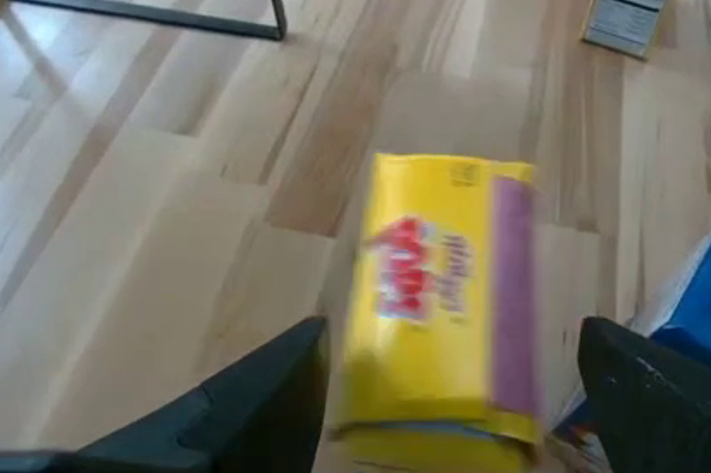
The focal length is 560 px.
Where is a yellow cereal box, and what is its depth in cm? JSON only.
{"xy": [436, 429], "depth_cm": 10.3}
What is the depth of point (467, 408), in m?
0.103
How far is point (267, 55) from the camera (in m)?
0.330
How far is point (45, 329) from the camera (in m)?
0.243
